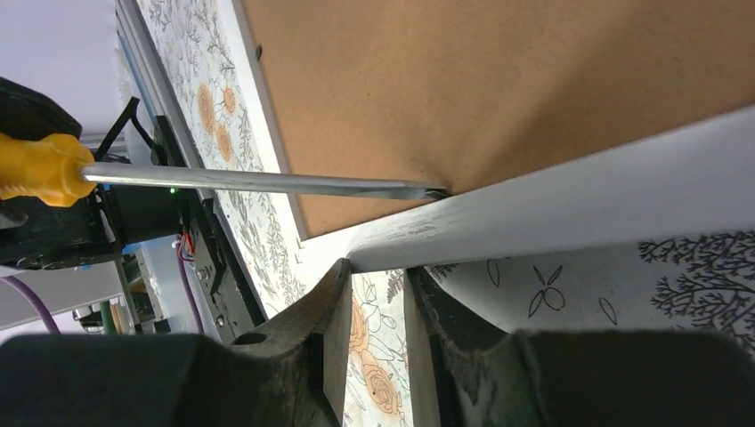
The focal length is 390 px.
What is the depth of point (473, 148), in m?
0.120
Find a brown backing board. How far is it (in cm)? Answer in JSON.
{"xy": [457, 93], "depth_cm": 11.9}
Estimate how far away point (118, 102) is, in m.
0.628
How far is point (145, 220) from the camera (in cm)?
37.4
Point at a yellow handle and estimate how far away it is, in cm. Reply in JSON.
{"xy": [40, 164], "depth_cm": 8.4}
